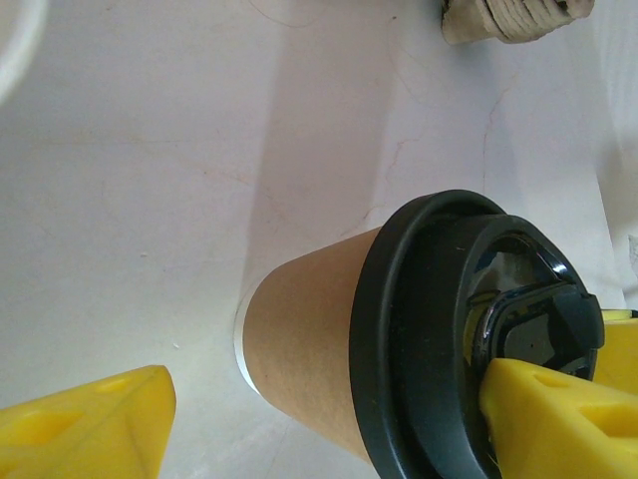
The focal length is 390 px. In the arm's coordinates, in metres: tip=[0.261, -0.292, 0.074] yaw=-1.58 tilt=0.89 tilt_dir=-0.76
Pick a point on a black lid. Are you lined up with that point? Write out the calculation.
Black lid: at (419, 340)
Going straight down, the gripper lands at: (326, 385)
Gap right in the picture ≈ 0.009 m
Gap up in the picture ≈ 0.011 m
Picture right, in the arm's axes = (cos(yaw), sin(yaw)) = (cos(-1.58), sin(-1.58)) = (-0.009, -1.000)
Picture up, in the arm's axes = (-sin(yaw), cos(yaw)) = (1.000, -0.009)
Move = gap right * picture right + gap up * picture up = 0.009 * (-0.009, -1.000) + 0.011 * (1.000, -0.009) = (0.011, -0.009) m
Goal = tip + move = (0.261, -0.292) + (0.011, -0.009) = (0.272, -0.301) m
Distance to move = sqrt(0.011^2 + (-0.009)^2) = 0.014 m
Lined up (within 0.02 m)? 0.014 < 0.02, so yes
